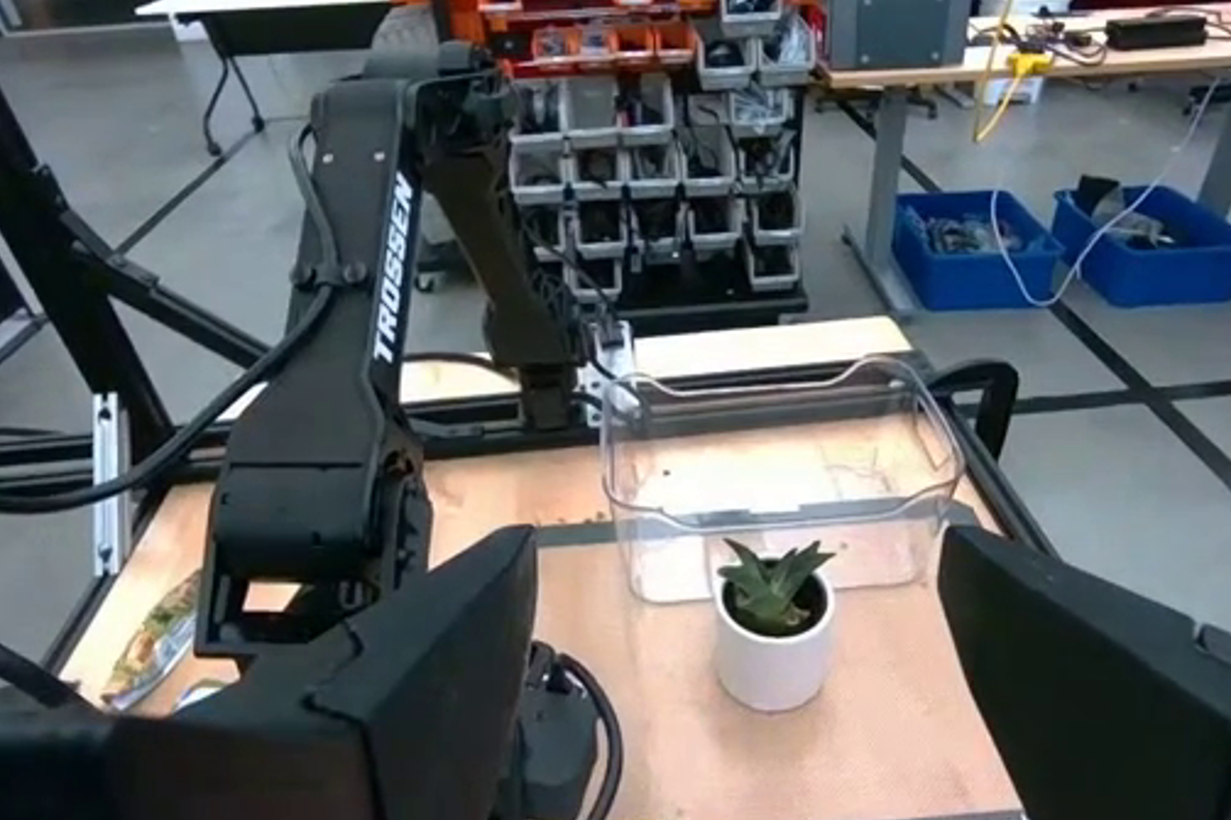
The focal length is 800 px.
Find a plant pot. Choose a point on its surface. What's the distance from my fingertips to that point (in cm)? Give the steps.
Where the fingertips would meet: pixel (740, 556), depth ≈ 10.9 cm
Plant pot: pixel (772, 669), depth ≈ 49.1 cm
Ahead = object depth - fingertip depth = 49.1 - 10.9 = 38.2 cm
Right of the fingertips ≈ 5.7 cm
Down from the fingertips ≈ 13.5 cm
Distance = sqrt(ahead^2 + right^2 + down^2) = sqrt(38.2^2 + 5.7^2 + 13.5^2) = 40.9 cm
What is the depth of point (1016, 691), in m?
0.088
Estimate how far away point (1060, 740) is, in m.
0.080
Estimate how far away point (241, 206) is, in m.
3.563
